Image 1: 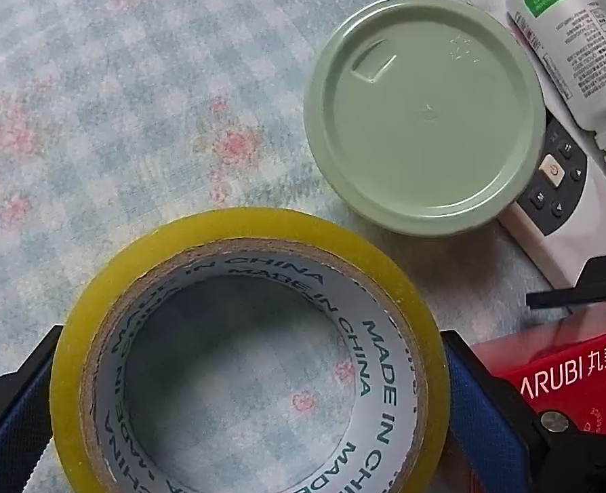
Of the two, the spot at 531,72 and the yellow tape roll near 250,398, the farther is the yellow tape roll near 250,398.
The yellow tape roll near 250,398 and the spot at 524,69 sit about 124 millimetres from each other.
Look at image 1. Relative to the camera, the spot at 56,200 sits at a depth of 117 millimetres.
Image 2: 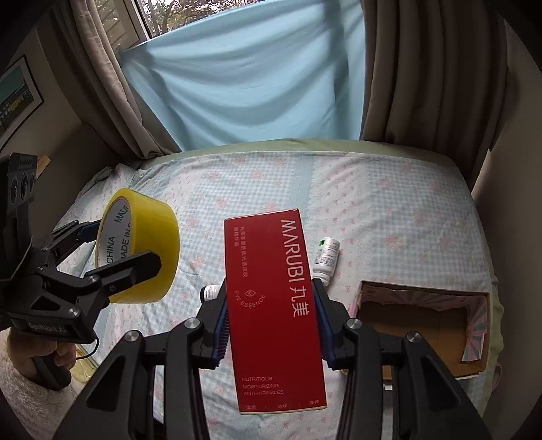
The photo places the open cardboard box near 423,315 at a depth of 336 millimetres.
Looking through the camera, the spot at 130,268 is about 103 millimetres away.
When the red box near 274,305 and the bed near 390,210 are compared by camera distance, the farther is the bed.
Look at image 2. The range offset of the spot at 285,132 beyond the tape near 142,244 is 861 millimetres.
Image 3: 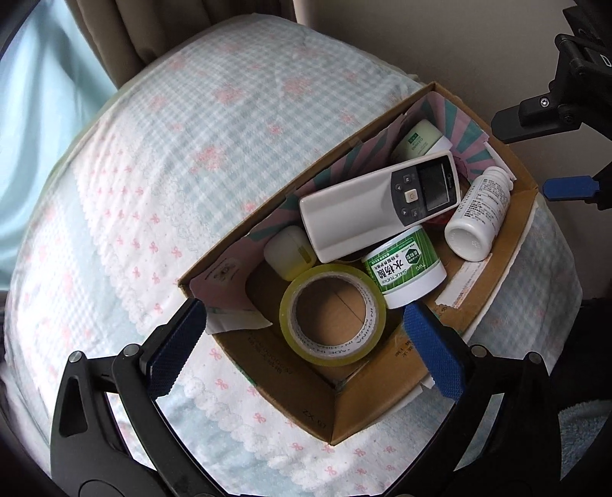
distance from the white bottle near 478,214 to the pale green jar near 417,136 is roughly 100 millimetres
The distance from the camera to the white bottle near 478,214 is 162 millimetres.
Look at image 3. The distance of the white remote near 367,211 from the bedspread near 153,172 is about 302 millimetres.
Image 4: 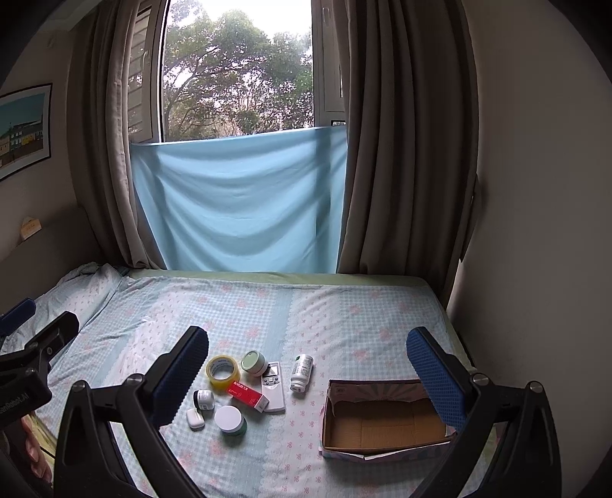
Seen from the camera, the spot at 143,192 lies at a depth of 1101 millimetres.
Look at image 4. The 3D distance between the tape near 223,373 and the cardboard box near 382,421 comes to 464 millimetres.
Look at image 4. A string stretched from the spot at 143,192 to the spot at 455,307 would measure 1791 millimetres.
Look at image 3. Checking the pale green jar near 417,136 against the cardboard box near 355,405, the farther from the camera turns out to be the pale green jar.
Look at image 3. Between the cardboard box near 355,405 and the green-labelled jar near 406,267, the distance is 123 millimetres.
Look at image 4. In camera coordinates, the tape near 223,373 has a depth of 609 millimetres.
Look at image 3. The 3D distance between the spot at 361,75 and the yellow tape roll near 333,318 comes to 359 millimetres.
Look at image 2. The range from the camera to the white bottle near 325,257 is 441 millimetres.
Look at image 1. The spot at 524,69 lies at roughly 97 millimetres from the camera.
